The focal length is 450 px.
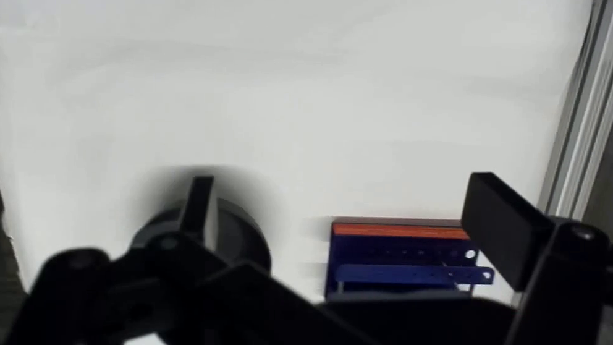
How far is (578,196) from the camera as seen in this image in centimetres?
62.6

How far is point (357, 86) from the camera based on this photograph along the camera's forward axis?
21.58 inches

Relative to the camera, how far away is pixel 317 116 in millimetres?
557

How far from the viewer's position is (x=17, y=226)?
1.828 ft

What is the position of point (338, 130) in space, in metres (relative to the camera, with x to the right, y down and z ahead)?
(0.039, -0.052, 0.565)

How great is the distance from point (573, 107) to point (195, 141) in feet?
1.539

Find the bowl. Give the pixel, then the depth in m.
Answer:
(243,239), 0.547 m

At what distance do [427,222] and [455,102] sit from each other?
0.540 feet

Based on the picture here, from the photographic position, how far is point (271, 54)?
52.6 cm

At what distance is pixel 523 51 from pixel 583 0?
7.6 cm

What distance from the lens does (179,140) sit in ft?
1.822

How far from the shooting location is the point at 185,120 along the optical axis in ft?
1.796

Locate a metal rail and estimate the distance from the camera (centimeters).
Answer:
(597, 96), 56.7 centimeters

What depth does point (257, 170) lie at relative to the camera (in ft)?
1.895

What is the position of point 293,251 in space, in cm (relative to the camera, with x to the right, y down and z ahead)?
(-1.8, 10.9, 62.0)

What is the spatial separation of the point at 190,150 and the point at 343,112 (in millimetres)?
197
